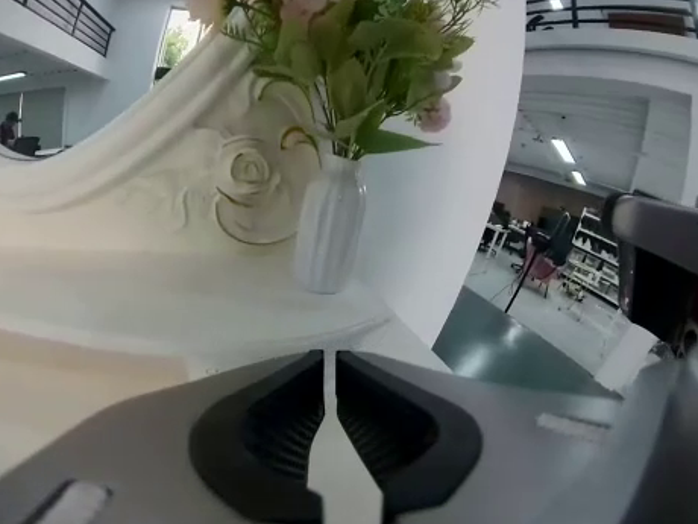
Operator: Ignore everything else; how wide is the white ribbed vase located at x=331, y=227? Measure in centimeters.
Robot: about 5.5 centimeters
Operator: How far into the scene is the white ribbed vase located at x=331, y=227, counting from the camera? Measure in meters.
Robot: about 0.191 meters
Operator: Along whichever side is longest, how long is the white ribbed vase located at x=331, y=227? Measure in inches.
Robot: about 4.8 inches
